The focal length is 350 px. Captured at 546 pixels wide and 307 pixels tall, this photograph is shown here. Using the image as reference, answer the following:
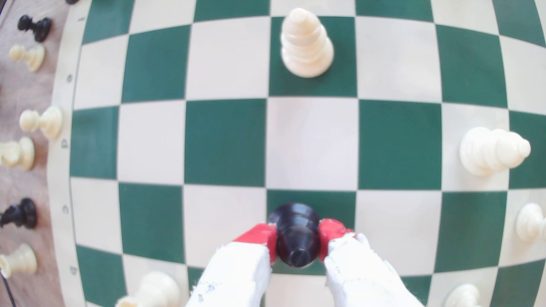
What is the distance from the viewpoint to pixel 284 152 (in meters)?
0.143

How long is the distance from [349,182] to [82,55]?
157 mm

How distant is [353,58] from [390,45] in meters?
0.018

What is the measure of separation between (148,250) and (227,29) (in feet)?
0.359

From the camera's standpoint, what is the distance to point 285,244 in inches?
4.35

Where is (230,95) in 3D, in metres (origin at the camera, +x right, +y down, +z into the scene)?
(-0.024, -0.027, 0.146)

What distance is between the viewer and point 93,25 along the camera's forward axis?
0.156 metres

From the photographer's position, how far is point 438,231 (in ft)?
0.443

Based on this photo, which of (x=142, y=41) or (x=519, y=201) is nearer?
(x=519, y=201)

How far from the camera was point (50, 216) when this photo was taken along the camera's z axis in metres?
0.161

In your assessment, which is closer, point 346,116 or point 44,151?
point 346,116

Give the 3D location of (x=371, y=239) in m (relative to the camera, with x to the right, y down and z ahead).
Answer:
(0.035, 0.033, 0.139)

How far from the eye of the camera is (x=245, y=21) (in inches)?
5.69

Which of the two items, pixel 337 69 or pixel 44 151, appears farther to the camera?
pixel 44 151

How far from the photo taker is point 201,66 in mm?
147

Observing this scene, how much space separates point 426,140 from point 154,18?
14.0 cm

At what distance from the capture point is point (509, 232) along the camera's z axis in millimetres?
130

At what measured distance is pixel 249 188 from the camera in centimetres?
14.5

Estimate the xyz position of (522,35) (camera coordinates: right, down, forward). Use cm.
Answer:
(12.1, -6.5, 12.7)

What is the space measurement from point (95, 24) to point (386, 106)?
0.160 metres

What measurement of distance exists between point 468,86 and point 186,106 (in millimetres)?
125
